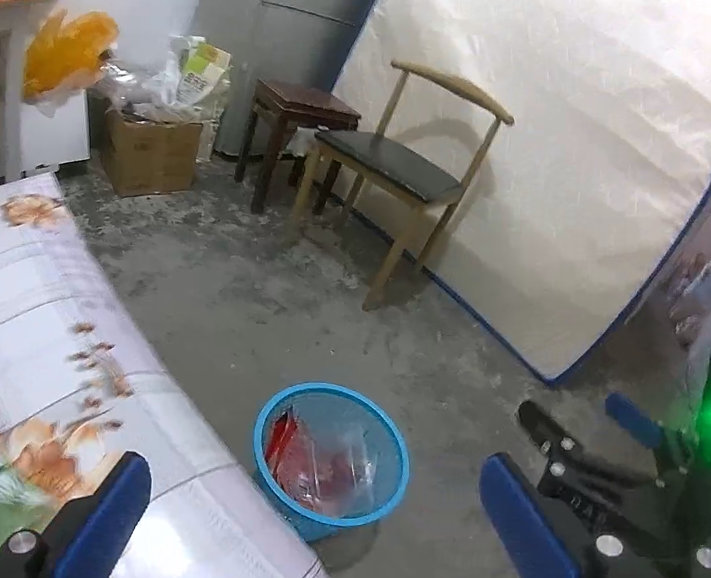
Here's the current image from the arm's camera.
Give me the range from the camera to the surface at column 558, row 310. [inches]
51.6
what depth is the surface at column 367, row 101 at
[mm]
1638
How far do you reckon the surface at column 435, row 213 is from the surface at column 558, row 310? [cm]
57.1
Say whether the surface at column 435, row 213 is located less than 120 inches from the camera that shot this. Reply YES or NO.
YES.
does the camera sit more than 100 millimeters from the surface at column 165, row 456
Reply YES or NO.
YES.
